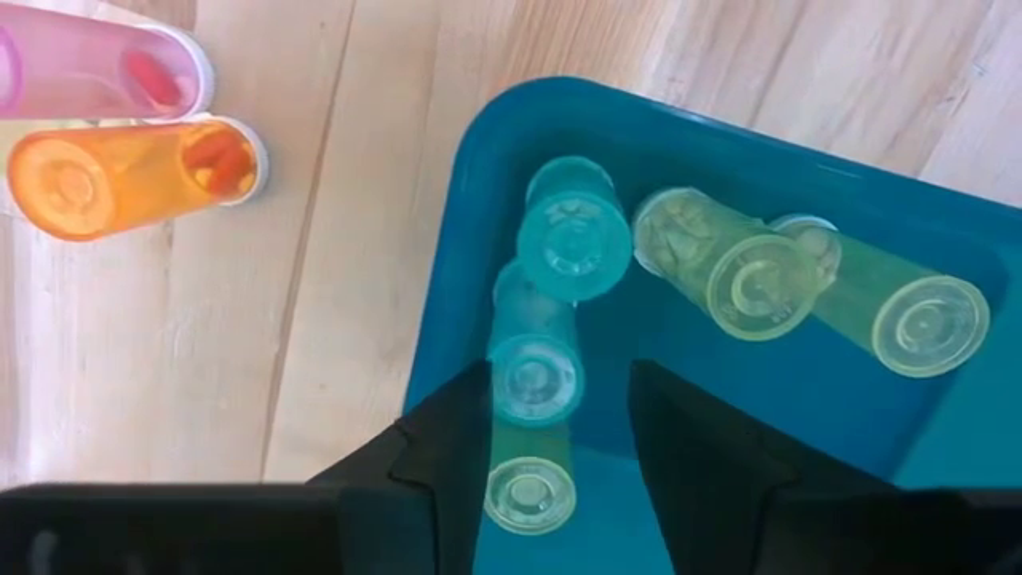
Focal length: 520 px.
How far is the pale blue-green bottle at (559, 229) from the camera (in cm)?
10.0
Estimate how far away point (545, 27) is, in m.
0.146
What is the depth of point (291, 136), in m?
0.158
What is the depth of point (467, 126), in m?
0.156
